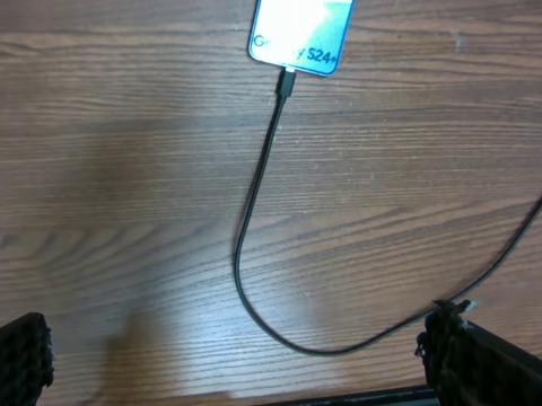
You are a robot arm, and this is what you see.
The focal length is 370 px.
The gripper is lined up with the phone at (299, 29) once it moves six centimetres to the right and seven centimetres up.
